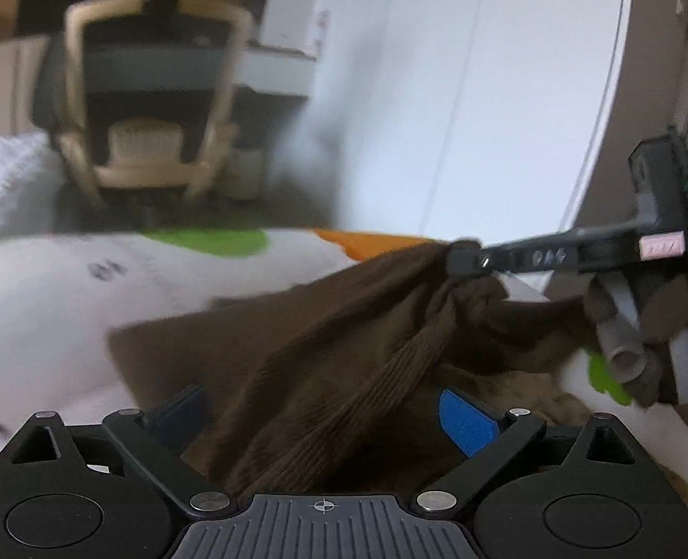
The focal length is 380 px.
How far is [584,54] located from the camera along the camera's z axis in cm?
54.7

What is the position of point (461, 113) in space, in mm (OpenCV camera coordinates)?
(291, -409, 858)

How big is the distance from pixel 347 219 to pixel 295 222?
1.346ft

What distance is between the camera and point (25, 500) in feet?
0.142

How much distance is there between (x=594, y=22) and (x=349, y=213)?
3.279 ft

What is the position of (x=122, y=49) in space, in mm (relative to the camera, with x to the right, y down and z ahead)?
(-528, -573, 703)

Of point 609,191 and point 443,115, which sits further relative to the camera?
point 443,115

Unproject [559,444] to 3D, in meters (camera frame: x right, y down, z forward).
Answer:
(0.054, 0.040, 0.078)

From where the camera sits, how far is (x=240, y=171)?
1797 millimetres

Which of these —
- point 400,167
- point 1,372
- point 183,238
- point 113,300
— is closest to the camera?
point 1,372

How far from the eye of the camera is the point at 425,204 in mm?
1024

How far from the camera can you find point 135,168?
860 millimetres

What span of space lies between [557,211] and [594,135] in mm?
180

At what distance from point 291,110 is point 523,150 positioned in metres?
1.142

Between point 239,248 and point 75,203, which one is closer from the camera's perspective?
point 239,248

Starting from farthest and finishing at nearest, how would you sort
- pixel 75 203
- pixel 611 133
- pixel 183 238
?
pixel 75 203 > pixel 611 133 > pixel 183 238

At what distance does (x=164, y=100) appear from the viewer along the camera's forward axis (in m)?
0.853

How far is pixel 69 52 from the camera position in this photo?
0.633m

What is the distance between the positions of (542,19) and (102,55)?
1.010m

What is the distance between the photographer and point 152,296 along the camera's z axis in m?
0.289

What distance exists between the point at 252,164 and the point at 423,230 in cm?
109.9

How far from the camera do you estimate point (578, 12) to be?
52.1 cm

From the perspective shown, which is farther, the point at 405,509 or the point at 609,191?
the point at 609,191
